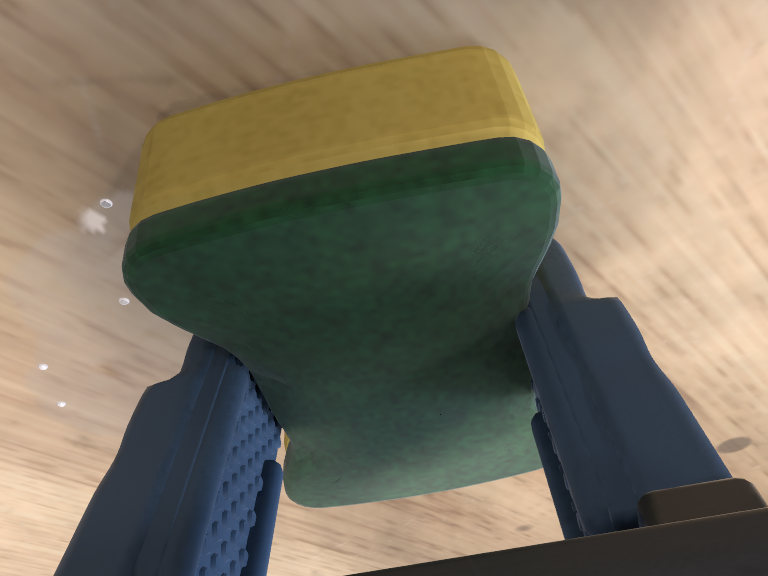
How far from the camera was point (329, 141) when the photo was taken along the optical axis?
0.10m

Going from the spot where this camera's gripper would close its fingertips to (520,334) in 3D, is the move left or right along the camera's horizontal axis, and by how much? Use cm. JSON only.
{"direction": "right", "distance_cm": 2.1}

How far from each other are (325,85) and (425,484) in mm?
94

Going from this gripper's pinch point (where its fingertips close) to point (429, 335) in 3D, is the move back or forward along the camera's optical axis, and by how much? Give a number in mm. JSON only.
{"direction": "back", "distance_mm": 32}

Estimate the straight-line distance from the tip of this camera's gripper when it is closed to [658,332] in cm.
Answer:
7.5

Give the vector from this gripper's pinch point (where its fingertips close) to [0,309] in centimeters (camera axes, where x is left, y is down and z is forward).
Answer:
(8.4, -0.3, 0.2)

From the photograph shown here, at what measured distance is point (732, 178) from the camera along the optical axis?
0.470ft

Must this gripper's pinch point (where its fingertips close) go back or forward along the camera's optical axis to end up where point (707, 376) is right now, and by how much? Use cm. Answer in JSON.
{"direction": "forward", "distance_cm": 4.8}

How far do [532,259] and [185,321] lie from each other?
0.06 meters

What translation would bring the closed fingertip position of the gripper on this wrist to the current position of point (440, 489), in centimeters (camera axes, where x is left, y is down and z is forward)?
(-1.2, 3.9, 1.4)

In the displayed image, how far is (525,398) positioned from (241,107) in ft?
0.25

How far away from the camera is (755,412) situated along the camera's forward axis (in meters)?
0.22

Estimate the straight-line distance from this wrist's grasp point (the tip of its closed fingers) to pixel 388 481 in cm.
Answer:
3.7

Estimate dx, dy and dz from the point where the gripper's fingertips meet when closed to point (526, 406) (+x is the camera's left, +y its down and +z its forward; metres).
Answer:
(-0.028, 0.016, -0.008)

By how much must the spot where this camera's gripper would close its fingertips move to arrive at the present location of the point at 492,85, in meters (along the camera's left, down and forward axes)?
(-0.015, -0.038, -0.047)

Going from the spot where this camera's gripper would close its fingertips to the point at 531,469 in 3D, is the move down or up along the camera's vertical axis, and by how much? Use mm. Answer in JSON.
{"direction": "down", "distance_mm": 34}

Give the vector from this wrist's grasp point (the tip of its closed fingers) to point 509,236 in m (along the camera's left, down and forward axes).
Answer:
(-0.017, -0.015, -0.049)

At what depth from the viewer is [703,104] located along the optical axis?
0.422 feet

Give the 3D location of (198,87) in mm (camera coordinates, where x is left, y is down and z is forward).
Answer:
(30, -33, 118)

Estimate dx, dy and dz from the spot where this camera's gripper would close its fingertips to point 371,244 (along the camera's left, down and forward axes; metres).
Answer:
(0.003, -0.014, -0.050)
